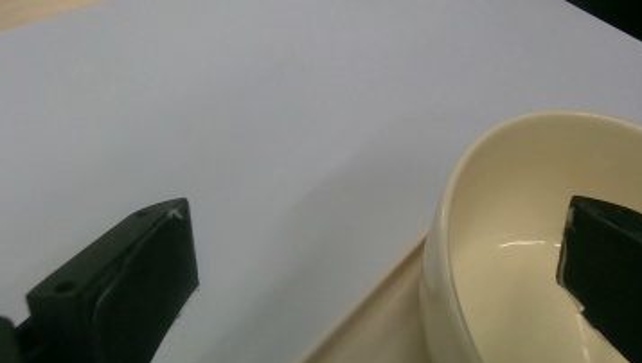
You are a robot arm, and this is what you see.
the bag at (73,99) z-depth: Not in view
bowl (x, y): (497,268)
